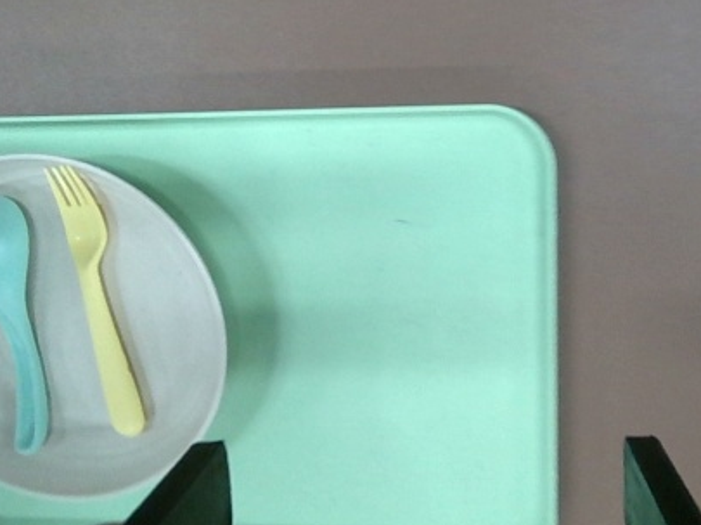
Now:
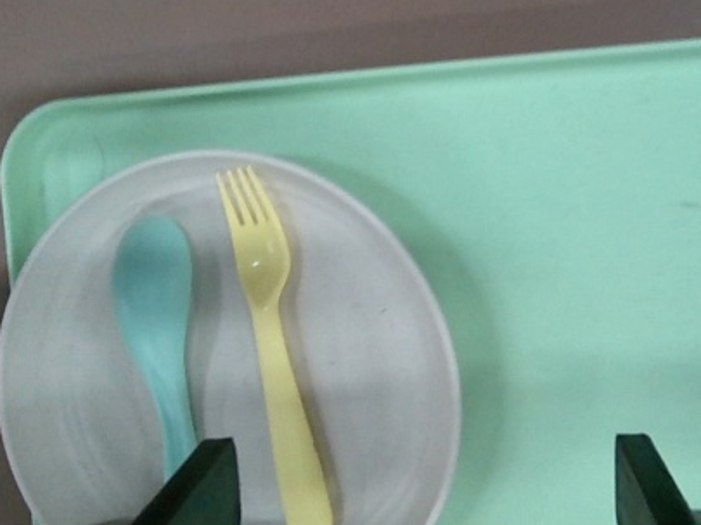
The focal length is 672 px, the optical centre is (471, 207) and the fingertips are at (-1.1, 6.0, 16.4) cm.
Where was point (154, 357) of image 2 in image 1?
[3, 305]
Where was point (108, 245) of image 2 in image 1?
out of view
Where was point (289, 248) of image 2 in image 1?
[106, 225]
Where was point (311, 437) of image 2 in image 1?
[127, 362]
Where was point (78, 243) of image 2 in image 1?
out of view
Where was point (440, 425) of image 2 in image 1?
[216, 355]
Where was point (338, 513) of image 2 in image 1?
[149, 414]
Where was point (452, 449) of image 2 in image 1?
[222, 371]
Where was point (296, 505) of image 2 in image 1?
[118, 410]
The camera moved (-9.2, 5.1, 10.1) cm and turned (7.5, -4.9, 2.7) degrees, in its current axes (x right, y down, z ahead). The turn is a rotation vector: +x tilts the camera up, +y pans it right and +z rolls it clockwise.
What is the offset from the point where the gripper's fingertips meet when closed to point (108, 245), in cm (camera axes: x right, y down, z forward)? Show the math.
In image 1: out of view, so can't triangulate
Depth ≈ 28.2 cm
Right of the camera ≈ -15.4 cm
Down from the camera ≈ 1.6 cm
Offset = (right, down, depth) − fingertips = (-15.4, 1.6, 28.2) − (-1.1, 6.0, 16.4) = (-14.3, -4.4, 11.8) cm
Between the fingers? no
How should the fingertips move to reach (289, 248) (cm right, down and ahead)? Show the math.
In image 1: (106, 225)
Lens distortion: small
Without the rotation = (106, 225) rotated by (-7.5, 4.9, -2.7) degrees = (176, 327)
Parallax in x = 176 − 289 = -113 px
Pixels from centre = 176 − 471 = -295 px
Depth = (focal length × move right − pixels from centre × move ahead) ÷ parallax = (672 × (-9.2) − (-295) × 10.1) ÷ (-113) = (-6182.4 − (-2979.5)) ÷ (-113) = -3202.9 ÷ (-113) = 28.3 cm
Right of the camera = (x − centre x) × depth ÷ focal length = (289 − 471) × 28.3 ÷ 672 = -7.7 cm
Down from the camera = (y − centre y) × depth ÷ focal length = (248 − 207) × 28.3 ÷ 672 = 1.7 cm
Offset = (right, down, depth) − fingertips = (-7.7, 1.7, 28.3) − (-1.1, 6.0, 16.4) = (-6.6, -4.3, 11.9) cm
Between the fingers? no
